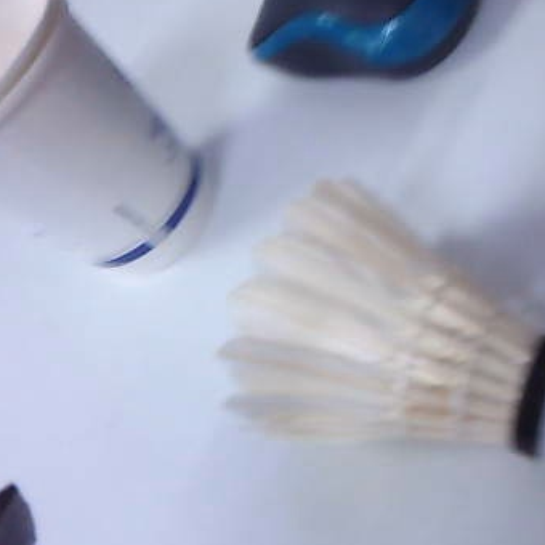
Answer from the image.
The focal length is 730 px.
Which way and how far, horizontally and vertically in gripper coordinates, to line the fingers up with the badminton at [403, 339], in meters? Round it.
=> right: 0.02m and down: 0.02m
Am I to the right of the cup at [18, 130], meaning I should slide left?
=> yes
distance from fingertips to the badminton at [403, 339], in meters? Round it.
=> 0.06m
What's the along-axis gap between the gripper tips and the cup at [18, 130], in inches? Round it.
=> 5in
